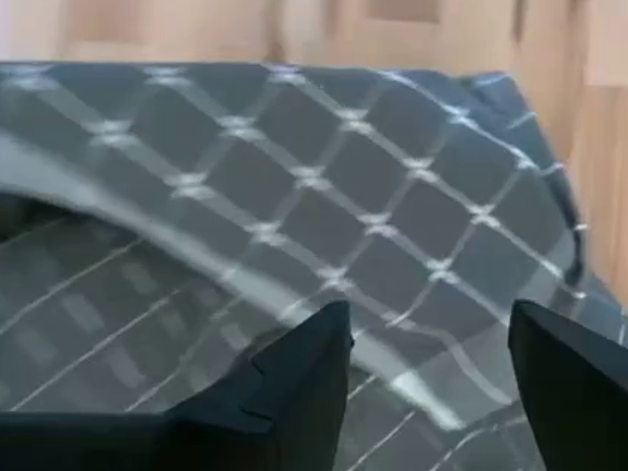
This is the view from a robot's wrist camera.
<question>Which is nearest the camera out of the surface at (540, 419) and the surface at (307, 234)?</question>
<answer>the surface at (540, 419)</answer>
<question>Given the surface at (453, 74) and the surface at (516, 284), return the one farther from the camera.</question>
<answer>It would be the surface at (453, 74).</answer>
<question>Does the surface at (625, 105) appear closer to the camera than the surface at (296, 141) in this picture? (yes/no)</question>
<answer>No</answer>
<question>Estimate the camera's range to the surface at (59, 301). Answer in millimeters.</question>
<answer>About 247 millimetres from the camera.</answer>
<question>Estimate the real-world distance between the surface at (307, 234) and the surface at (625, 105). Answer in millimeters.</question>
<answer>Just about 203 millimetres.</answer>
